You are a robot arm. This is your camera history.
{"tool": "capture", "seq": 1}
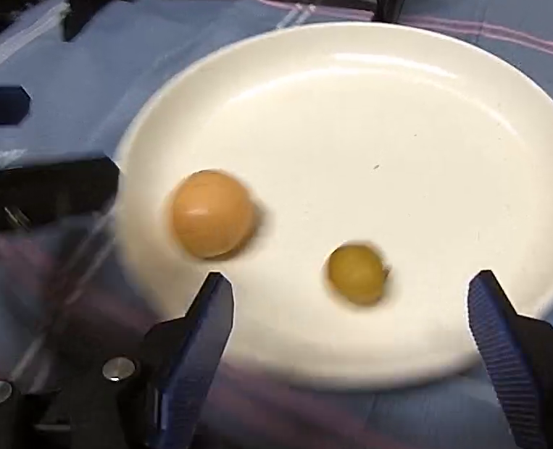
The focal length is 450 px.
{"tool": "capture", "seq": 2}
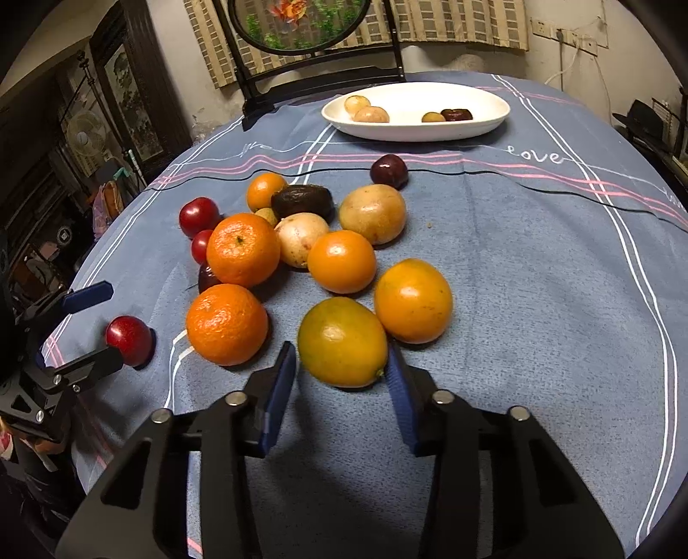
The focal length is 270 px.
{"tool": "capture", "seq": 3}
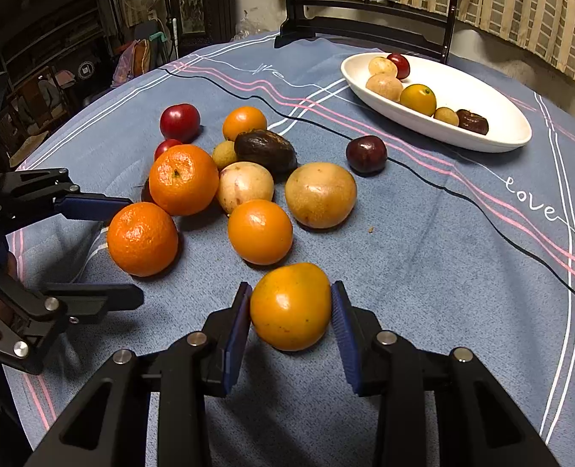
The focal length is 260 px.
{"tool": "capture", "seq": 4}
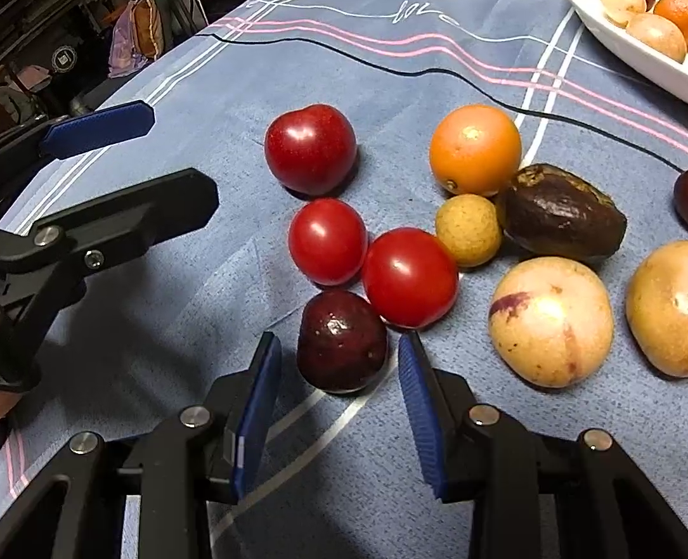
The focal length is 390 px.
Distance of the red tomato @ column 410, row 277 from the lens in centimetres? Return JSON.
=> {"estimate_cm": 11.5}
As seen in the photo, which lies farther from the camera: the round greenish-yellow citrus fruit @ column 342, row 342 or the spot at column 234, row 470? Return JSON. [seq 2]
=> {"estimate": "round greenish-yellow citrus fruit @ column 342, row 342"}
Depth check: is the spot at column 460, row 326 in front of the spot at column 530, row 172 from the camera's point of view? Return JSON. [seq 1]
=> {"estimate": true}
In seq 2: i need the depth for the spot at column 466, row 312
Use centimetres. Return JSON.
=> {"estimate_cm": 12.6}
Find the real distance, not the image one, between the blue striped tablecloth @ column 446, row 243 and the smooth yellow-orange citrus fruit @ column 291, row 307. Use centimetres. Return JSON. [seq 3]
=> {"estimate_cm": 11.0}
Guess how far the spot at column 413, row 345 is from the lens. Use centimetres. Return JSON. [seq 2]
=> {"estimate_cm": 12.3}
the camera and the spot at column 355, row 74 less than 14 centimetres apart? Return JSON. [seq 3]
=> {"estimate": false}
